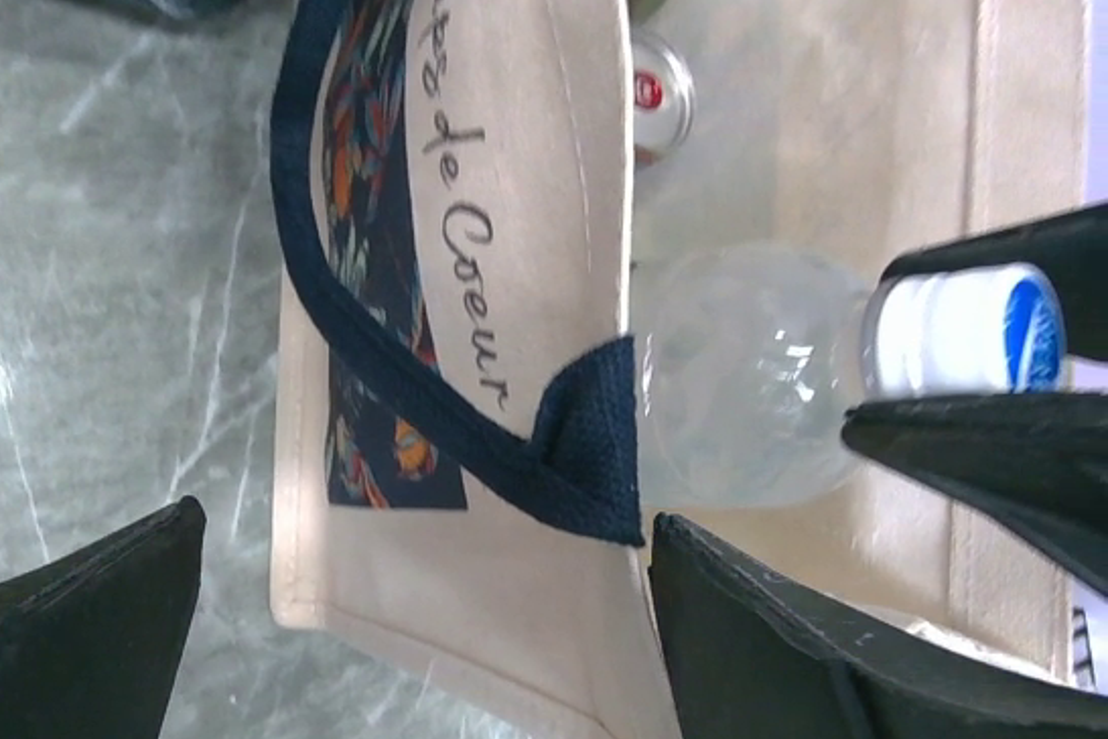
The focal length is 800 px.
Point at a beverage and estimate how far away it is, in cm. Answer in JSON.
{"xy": [764, 340], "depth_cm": 16.6}
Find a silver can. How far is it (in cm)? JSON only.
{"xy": [664, 80], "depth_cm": 31.6}
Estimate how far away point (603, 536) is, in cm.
14.0
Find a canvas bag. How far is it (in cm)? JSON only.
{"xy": [520, 614], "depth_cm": 19.8}
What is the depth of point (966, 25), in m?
0.248
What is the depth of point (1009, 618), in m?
0.212
